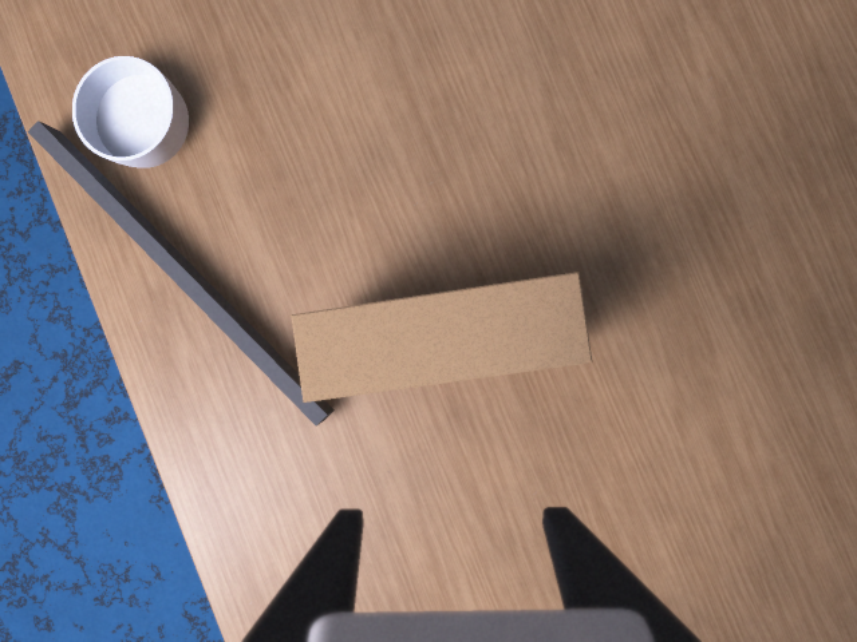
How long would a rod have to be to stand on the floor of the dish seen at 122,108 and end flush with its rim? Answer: around 1.9 cm
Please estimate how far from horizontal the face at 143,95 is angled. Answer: around 0°
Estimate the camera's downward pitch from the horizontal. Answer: around 86°
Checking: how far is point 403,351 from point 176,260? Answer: around 19.0 cm
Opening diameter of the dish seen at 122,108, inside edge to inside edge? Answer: around 6.5 cm
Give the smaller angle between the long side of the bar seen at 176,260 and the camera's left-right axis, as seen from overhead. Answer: around 45°
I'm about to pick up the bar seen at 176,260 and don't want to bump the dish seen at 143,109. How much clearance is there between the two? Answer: around 1.3 cm
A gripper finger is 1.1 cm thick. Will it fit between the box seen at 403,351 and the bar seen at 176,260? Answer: yep
